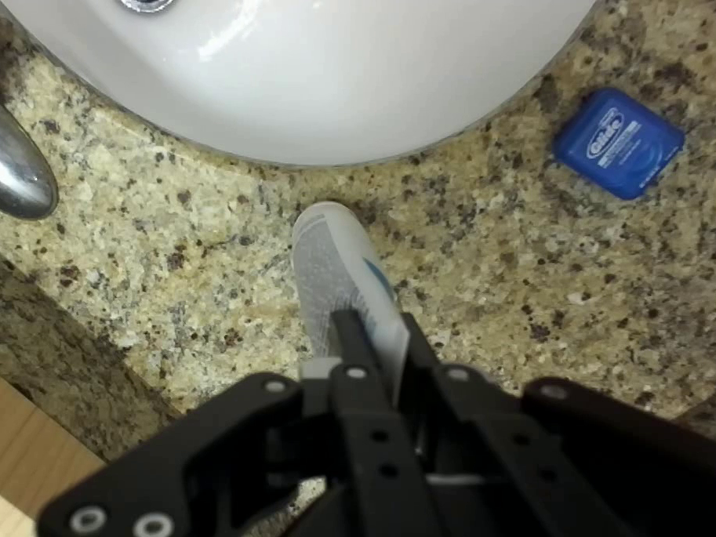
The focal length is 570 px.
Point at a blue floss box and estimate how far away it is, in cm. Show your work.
Position in the image: (618, 143)
Opposite edges: (576, 115), (659, 171)
Apparent size = sqrt((659 - 576)^2 + (171 - 115)^2) = 100 px
Actual size ≈ 4.9 cm
Depth = focal length * actual size / apparent size = 570 * 4.9 / 100 = 27.9 cm
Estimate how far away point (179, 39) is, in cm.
30.2
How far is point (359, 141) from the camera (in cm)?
31.2
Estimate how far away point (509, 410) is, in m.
0.113
